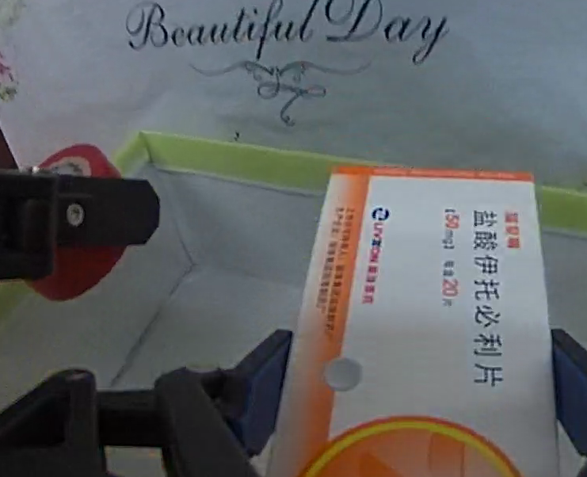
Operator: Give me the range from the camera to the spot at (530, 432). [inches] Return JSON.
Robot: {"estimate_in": 4.2}
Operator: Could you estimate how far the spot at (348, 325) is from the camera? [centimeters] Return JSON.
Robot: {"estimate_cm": 13.3}
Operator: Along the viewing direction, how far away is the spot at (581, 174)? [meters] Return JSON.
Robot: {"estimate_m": 0.248}
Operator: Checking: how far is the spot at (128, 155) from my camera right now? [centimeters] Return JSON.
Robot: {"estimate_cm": 27.0}
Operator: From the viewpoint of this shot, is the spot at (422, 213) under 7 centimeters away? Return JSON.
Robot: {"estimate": false}
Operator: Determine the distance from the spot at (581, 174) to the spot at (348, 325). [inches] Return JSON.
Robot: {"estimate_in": 6.8}
